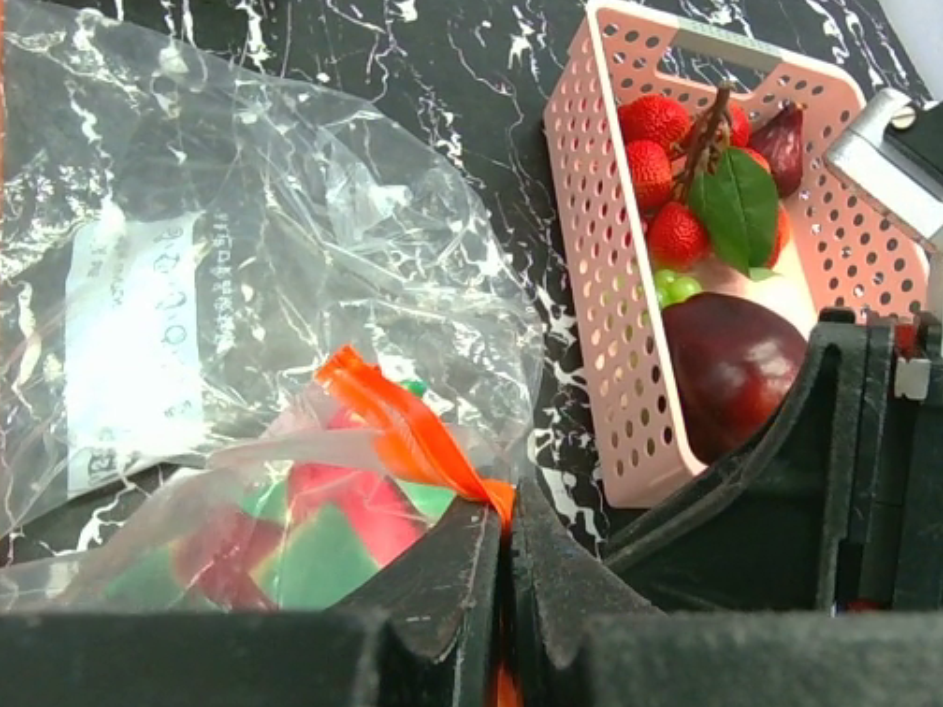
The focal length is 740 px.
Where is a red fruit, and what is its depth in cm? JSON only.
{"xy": [680, 242], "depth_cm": 41.2}
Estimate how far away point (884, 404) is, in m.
0.160
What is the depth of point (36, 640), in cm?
3.3
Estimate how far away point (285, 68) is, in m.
0.412
